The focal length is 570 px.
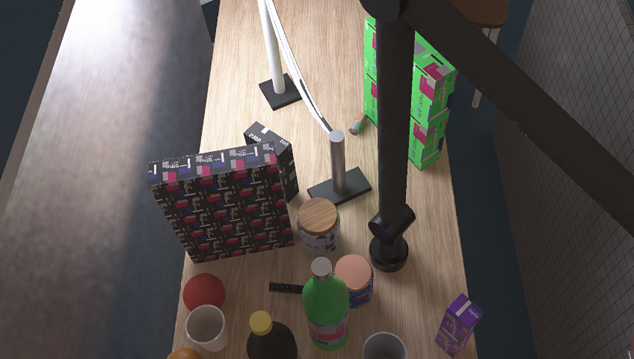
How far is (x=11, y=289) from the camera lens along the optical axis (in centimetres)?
73.1

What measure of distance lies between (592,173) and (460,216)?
1.53m

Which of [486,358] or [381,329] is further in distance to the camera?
[486,358]

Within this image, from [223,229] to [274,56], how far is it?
429mm

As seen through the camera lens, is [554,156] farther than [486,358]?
No

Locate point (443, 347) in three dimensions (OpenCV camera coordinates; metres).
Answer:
(0.230, 0.304, 1.032)

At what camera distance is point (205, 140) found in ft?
4.37

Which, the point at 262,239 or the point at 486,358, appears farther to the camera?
the point at 486,358

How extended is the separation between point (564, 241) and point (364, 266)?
779 mm

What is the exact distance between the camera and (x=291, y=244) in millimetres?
1170

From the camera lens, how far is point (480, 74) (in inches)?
23.25

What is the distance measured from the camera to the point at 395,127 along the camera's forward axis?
77.3 centimetres

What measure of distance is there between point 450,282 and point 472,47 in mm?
633

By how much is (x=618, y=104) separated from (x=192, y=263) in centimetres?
96.2

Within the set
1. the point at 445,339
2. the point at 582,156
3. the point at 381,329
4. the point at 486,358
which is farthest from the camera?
the point at 486,358

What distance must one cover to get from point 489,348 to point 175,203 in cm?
127.5

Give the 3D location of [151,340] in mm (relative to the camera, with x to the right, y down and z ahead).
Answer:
(-360, 350, 1237)

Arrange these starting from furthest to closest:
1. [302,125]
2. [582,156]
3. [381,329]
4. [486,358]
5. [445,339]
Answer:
[486,358], [302,125], [381,329], [445,339], [582,156]

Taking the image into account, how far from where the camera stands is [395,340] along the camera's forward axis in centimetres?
97.2

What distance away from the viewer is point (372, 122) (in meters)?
1.32

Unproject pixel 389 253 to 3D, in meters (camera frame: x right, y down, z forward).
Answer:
(0.138, 0.142, 1.090)

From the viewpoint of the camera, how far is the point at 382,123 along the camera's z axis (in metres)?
0.78

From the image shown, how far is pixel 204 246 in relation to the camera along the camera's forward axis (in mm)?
1109
